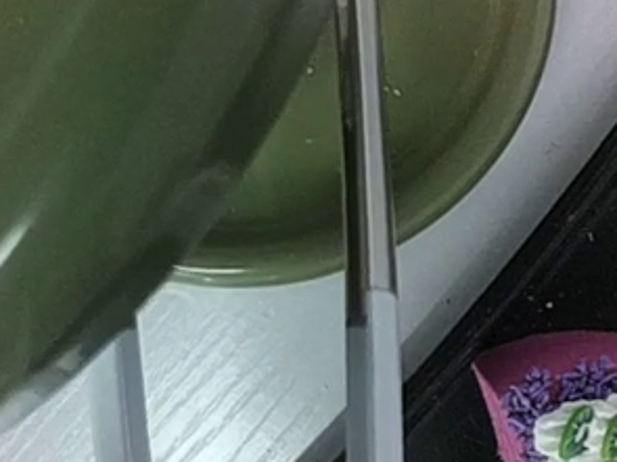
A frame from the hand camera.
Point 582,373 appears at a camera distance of 6.0 in.
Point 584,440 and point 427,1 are 4.4 in apart.
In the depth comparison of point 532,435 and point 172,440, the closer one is point 532,435.
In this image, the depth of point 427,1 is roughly 6.9 in.
